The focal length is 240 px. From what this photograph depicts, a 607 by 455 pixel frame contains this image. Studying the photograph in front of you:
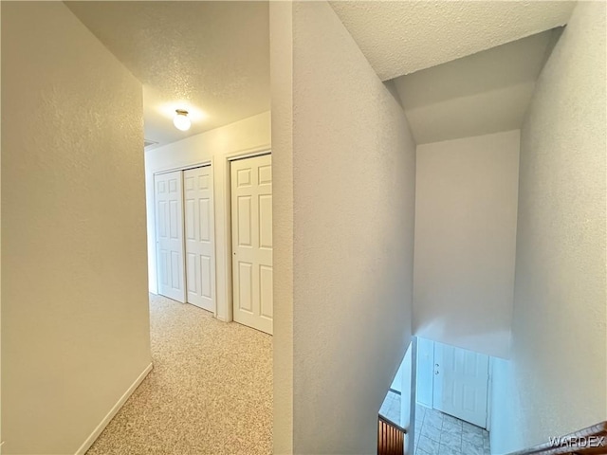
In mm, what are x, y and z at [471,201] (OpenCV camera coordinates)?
(1605, -249, 2266)

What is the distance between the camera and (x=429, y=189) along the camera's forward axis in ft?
8.05

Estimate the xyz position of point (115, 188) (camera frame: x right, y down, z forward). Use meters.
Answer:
(-1.22, -0.26, 1.54)

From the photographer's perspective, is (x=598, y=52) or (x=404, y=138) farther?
(x=404, y=138)

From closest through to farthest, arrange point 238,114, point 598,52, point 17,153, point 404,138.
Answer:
point 598,52 < point 17,153 < point 404,138 < point 238,114

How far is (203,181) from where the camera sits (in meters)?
3.09

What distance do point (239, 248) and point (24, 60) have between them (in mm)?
2069

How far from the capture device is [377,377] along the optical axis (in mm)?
1657

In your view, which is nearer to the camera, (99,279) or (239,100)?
(99,279)

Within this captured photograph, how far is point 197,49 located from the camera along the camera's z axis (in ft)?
4.88

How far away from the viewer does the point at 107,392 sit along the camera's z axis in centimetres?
149

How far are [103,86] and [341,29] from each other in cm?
145

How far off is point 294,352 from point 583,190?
46.1 inches

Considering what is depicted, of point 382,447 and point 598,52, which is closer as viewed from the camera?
point 598,52

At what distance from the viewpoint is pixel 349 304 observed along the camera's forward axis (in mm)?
1203

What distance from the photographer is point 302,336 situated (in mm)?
865

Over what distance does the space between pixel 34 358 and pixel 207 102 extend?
209 centimetres

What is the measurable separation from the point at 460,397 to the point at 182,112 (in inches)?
244

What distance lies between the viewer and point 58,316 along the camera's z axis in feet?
3.90

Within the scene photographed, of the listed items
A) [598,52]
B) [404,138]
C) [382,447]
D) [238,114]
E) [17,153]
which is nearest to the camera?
[598,52]

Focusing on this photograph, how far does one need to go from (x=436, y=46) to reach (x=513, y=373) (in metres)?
2.41

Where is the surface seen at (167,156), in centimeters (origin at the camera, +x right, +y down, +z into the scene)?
(-198, -103, 345)

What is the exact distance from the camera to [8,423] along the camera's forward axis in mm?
981
